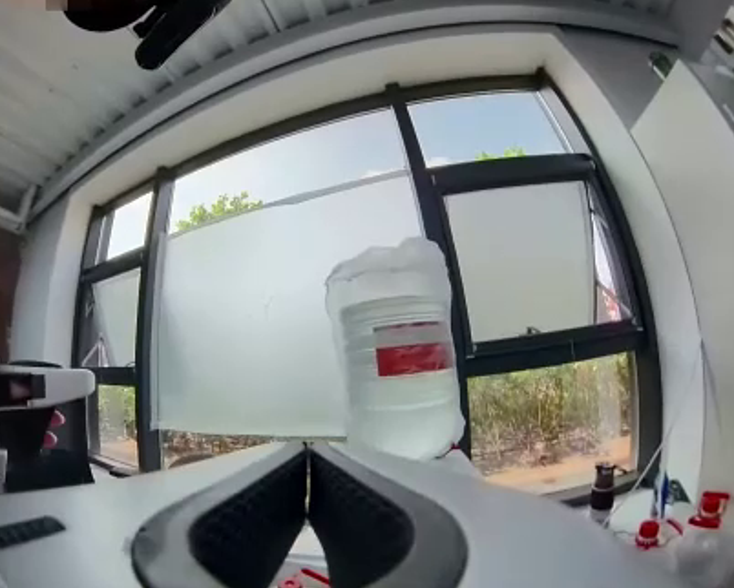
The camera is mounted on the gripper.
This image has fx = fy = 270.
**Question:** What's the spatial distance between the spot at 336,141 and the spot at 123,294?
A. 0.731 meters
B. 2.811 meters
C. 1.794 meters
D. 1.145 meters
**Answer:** C.

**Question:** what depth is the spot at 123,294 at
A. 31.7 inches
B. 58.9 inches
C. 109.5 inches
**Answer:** B.

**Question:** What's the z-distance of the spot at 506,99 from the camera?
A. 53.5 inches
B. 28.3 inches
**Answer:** A.

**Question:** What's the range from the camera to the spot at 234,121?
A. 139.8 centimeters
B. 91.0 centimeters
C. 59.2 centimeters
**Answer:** A.

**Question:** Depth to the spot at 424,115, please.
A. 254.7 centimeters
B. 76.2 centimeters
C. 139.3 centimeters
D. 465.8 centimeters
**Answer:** C.

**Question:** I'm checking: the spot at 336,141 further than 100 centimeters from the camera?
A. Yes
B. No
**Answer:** A.

